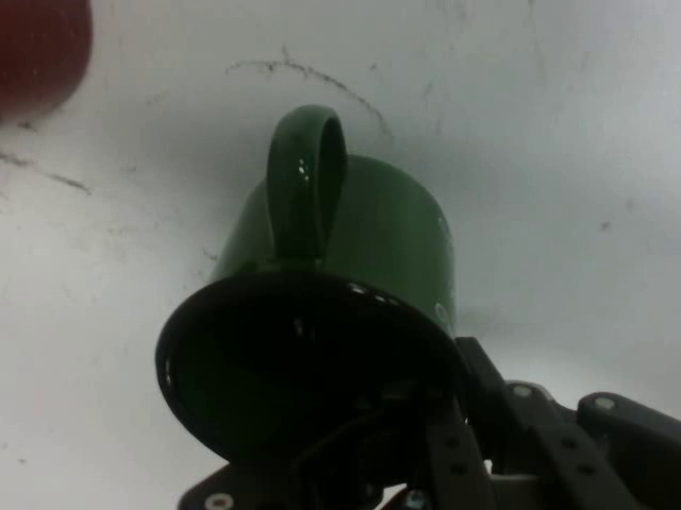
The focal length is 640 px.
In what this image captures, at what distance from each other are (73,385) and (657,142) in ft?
0.96

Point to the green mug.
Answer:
(362, 245)

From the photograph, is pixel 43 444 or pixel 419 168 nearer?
pixel 419 168

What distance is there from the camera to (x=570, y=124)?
229 mm

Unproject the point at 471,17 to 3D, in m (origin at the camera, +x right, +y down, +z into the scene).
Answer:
(0.044, -0.080, 0.220)

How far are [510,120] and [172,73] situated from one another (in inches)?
5.06

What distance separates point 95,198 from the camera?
0.28 metres

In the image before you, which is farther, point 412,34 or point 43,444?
point 43,444

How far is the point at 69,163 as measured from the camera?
10.92 inches

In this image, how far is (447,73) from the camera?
0.23m

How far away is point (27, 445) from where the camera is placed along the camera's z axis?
1.197 feet

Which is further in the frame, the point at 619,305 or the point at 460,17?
the point at 619,305

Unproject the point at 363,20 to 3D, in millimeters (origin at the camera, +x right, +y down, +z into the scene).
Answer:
(8, -82, 227)

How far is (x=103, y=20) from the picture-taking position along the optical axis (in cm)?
24.7

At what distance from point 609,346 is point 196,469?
8.62 inches

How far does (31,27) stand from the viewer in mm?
212

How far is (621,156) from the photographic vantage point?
9.07 inches

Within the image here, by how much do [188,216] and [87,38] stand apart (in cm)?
7.9
